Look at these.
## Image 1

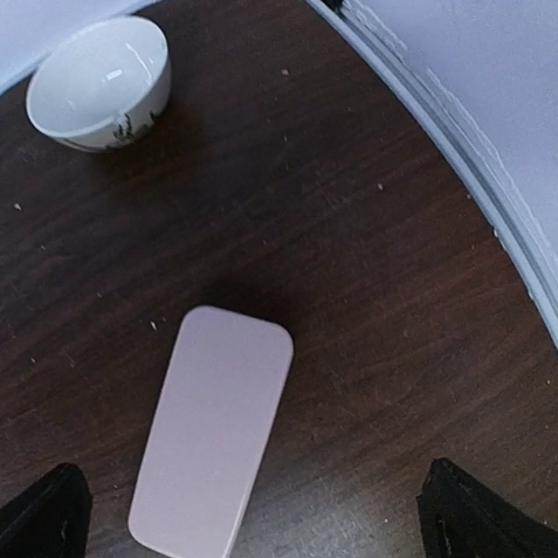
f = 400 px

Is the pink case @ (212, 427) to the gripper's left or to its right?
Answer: Left
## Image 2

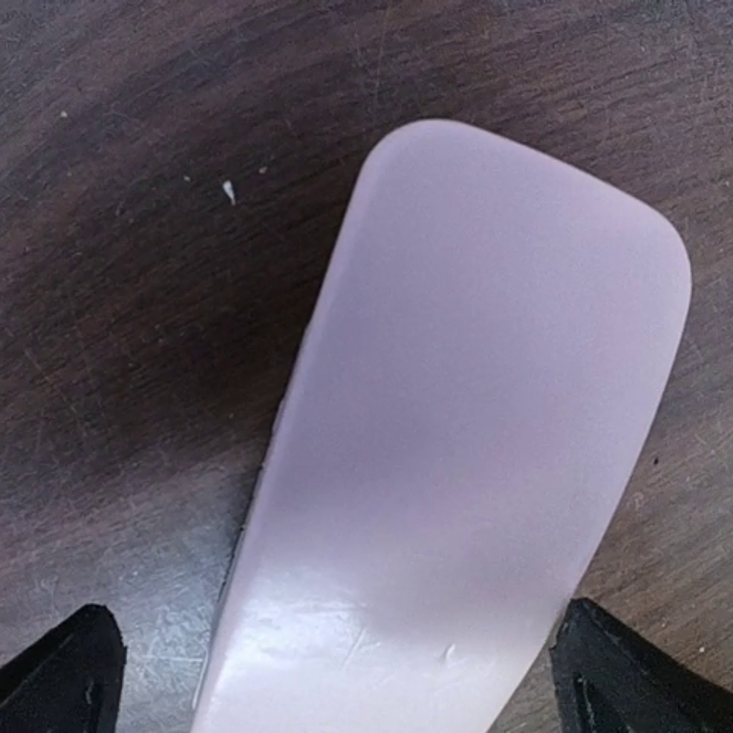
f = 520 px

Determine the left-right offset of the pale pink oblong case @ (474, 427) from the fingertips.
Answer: Right 0.023 metres
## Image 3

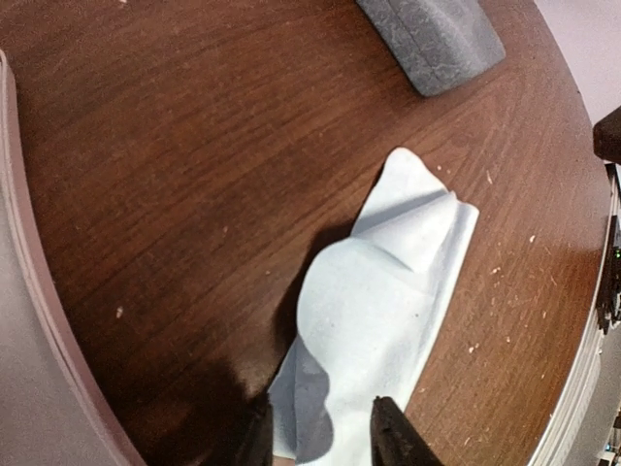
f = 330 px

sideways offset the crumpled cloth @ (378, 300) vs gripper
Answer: Right 0.022 metres
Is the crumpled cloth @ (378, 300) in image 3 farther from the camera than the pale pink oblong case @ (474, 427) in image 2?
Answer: Yes
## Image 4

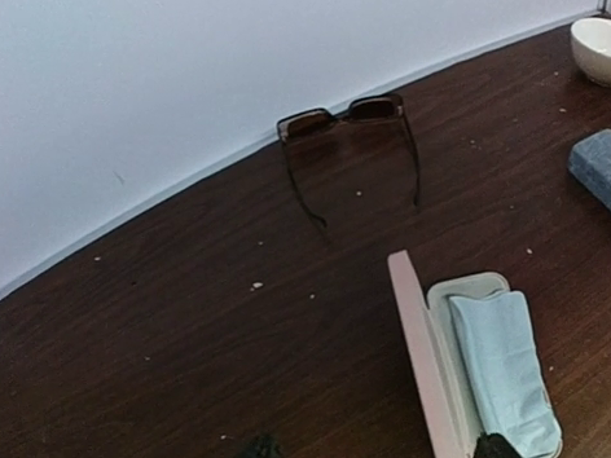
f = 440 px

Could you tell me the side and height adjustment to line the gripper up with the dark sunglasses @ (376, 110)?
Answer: Left 0.001 metres, up 0.011 metres
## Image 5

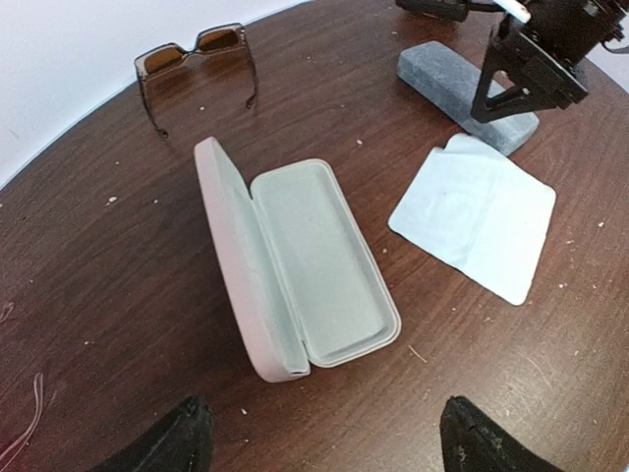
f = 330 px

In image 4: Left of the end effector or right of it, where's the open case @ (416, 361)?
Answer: Right
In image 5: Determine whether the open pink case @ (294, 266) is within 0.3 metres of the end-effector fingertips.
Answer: Yes
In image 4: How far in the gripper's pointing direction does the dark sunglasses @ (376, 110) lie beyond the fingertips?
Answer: Around 0.439 metres
